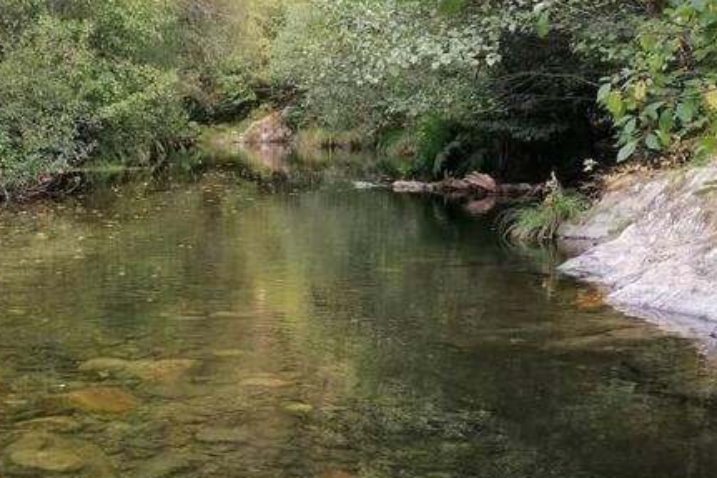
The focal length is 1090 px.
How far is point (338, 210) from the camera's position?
23196mm

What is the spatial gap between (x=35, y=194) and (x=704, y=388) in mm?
18287

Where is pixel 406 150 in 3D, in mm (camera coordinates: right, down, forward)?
(1315, -2451, 31460)

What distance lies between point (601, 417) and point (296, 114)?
37179 mm

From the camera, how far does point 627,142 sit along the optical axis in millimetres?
6009

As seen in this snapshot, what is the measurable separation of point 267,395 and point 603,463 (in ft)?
8.47

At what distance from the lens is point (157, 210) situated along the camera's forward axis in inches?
877

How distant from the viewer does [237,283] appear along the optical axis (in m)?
13.5

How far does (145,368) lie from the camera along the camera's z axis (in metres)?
8.89

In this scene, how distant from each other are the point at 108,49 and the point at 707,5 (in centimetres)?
2600

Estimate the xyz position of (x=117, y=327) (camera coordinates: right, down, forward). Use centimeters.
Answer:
(-238, 86, 1053)

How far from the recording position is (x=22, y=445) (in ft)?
22.4

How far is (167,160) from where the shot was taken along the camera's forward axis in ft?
122

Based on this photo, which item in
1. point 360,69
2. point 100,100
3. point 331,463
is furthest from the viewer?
point 100,100

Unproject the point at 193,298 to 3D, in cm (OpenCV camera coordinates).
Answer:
(-187, 67, 1226)

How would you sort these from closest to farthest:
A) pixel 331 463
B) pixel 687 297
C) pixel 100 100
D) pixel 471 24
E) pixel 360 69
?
pixel 331 463 < pixel 687 297 < pixel 471 24 < pixel 360 69 < pixel 100 100

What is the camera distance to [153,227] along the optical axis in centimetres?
1936

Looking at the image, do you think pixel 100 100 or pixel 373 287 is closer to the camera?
pixel 373 287

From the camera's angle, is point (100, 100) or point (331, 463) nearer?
point (331, 463)

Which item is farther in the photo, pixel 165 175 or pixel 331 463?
pixel 165 175

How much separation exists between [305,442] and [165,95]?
25.4 metres

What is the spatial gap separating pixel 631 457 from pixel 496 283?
269 inches

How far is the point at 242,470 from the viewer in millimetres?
6561
